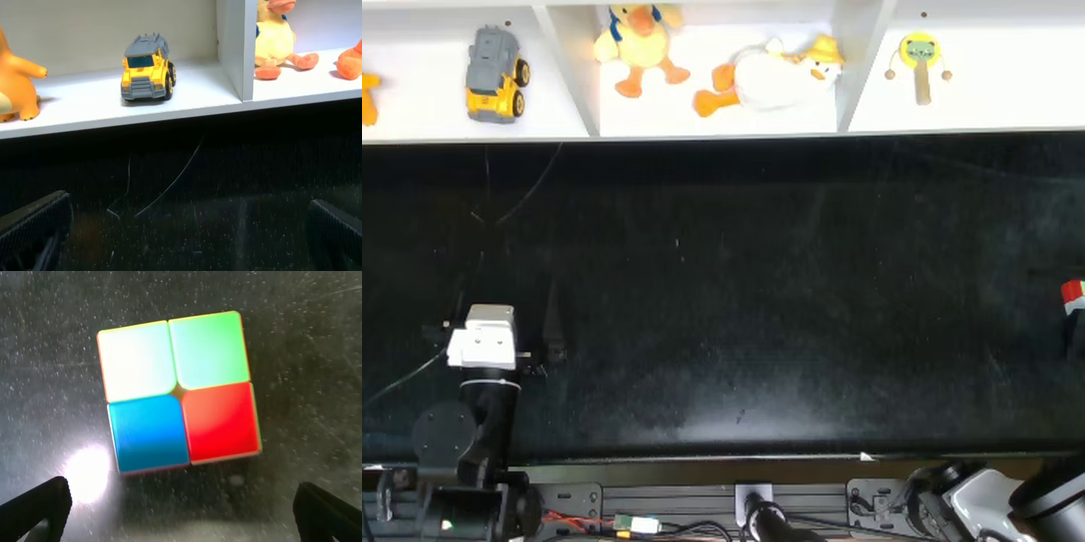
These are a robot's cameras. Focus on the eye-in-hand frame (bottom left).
Operator: Tell me the distance from the camera to the cube at pixel (x=178, y=393). Answer in millimetres. Tell me briefly.
Robot: Looks like 82 mm.
Operator: Identify the one closer to the camera: the point at (x=155, y=501) or the point at (x=252, y=419). Answer in a sentence.
Robot: The point at (x=252, y=419) is in front.
Operator: Distance of the point at (x=3, y=492) from the lens? Answer in millimetres. Answer in a sentence.
Robot: I'd estimate 132 mm.
Operator: Give the depth of the point at (x=0, y=422) relative to the camera. Answer in millimetres. Tell me briefly.
Robot: Estimated at 132 mm.
